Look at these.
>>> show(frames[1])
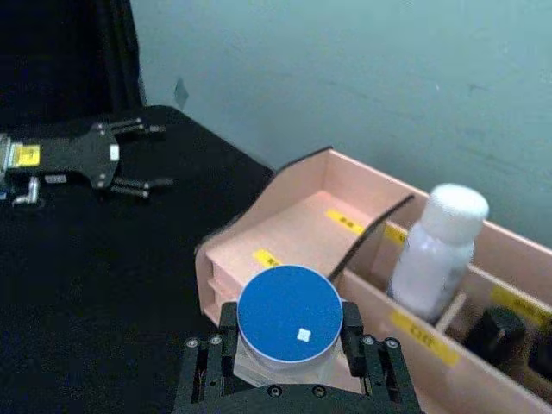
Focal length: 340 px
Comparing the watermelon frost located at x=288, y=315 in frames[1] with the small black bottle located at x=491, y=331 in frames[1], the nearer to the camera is the watermelon frost.
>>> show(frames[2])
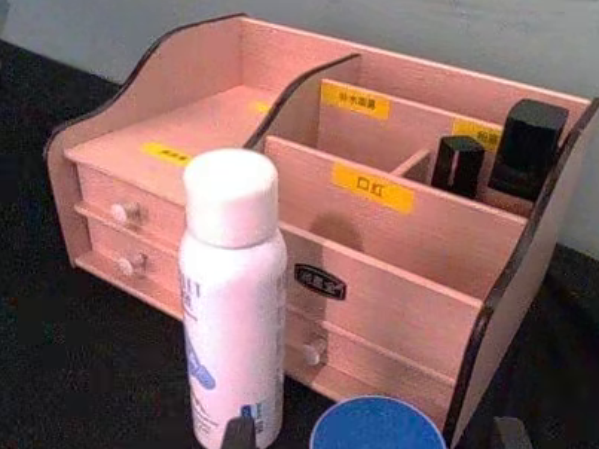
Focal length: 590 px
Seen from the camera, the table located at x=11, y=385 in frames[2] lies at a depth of 322 millimeters.
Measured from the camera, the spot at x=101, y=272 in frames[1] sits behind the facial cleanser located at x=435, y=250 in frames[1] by 176 millimeters.
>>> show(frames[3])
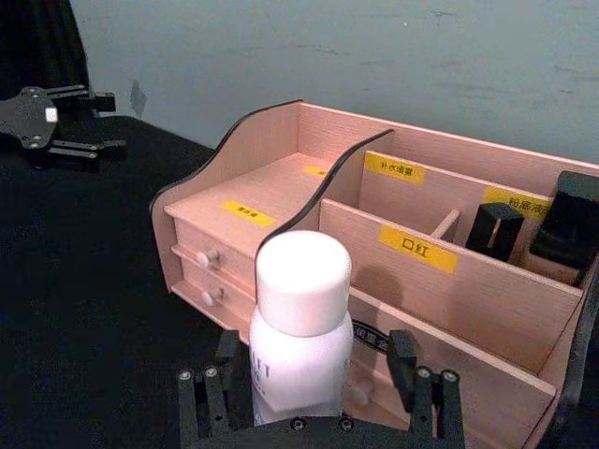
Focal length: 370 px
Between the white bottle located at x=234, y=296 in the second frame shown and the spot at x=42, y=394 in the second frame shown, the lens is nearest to the white bottle located at x=234, y=296 in the second frame shown.
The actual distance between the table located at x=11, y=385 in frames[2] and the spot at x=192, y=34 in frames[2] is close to 259 millimeters.
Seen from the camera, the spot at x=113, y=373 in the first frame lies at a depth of 305 millimeters.
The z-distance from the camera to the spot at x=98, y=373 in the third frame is 259 millimeters.
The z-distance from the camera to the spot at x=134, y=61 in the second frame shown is 705 millimeters.
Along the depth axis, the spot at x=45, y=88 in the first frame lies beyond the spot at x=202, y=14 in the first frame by 191 millimeters.
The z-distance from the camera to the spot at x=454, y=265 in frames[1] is 224 millimeters.
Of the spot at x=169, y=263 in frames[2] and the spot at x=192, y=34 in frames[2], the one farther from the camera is the spot at x=192, y=34 in frames[2].
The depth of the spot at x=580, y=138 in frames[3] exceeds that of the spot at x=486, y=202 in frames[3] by 55 millimeters.
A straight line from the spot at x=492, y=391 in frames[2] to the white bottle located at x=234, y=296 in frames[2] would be 175 millimeters long.
